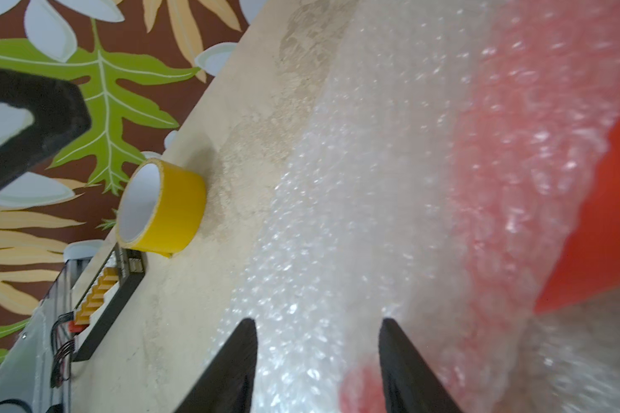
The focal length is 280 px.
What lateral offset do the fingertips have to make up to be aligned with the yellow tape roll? For the yellow tape roll: 14.9 cm left.
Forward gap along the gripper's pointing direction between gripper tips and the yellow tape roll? 16.7 cm forward.
